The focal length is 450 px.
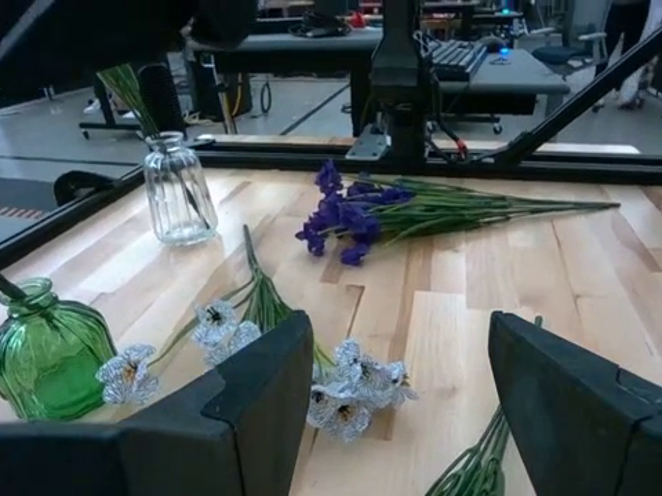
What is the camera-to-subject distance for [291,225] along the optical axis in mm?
512

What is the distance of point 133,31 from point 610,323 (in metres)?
0.365

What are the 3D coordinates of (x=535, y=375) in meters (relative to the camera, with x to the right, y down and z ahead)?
(0.038, 0.024, 0.080)

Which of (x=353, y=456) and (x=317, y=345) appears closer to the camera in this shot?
(x=353, y=456)

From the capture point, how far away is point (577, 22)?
4.198 m

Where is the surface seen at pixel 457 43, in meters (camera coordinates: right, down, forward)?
(0.368, -0.596, 1.276)

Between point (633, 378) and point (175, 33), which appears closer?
point (633, 378)

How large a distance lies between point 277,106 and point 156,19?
14.304 ft

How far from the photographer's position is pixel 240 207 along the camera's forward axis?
563 mm

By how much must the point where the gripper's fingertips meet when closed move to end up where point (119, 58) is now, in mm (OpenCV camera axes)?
(-114, -106, 101)

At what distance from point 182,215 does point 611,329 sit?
1.338 feet

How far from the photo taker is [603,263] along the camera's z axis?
1.322 ft

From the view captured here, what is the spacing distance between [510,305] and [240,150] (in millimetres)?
514

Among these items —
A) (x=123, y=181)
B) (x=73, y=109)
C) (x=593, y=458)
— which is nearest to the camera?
(x=593, y=458)

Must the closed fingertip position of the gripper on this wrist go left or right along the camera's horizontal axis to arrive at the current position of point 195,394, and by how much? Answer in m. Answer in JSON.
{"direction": "left", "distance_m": 0.038}

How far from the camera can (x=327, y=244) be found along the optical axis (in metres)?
0.466

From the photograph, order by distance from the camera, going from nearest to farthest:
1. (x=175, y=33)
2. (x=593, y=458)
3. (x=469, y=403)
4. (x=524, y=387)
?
(x=593, y=458) < (x=524, y=387) < (x=175, y=33) < (x=469, y=403)

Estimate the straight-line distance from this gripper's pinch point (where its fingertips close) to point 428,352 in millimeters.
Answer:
223

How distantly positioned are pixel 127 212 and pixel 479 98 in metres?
0.684

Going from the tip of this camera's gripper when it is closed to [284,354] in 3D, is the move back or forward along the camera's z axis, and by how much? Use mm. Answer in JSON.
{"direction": "back", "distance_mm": 28}

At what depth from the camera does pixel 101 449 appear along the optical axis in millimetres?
36

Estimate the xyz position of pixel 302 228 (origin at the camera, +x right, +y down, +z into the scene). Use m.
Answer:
(-0.031, -0.022, 0.506)

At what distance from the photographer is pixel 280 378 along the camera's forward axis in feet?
0.254

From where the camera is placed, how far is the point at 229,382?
0.070 meters

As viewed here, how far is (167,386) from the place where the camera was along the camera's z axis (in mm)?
308

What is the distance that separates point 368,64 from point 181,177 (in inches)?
22.80

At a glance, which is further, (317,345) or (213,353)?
(317,345)
